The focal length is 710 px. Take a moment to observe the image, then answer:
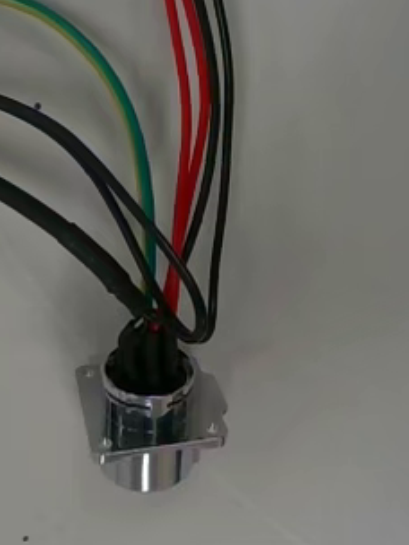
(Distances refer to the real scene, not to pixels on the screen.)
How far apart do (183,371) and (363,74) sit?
0.275 ft

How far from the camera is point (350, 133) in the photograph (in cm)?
17.5

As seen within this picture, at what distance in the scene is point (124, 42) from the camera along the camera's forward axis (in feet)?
0.536

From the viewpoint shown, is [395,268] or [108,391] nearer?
[108,391]

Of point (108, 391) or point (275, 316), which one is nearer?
point (108, 391)

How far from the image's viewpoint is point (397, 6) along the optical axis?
0.170 metres

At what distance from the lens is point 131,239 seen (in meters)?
0.163

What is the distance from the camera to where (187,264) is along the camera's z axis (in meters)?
0.176

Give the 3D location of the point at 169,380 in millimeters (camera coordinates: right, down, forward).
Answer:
(-8, 24, 157)

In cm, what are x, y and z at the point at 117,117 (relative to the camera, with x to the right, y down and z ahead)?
(-2.1, -3.7, 16.7)

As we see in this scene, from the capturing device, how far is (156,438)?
153 millimetres

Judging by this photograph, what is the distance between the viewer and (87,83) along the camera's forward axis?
164mm

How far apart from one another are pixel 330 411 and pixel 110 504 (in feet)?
0.212

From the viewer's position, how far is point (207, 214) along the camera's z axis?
0.174m

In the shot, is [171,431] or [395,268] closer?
[171,431]

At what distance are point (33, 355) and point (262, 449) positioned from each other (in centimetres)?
6.6

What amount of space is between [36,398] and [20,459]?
1.8 cm

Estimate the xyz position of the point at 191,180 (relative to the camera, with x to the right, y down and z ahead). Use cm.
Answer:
(-0.3, -2.2, 16.6)

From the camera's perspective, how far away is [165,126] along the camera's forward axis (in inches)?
6.65

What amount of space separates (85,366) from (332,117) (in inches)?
3.45

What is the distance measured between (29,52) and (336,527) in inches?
5.93
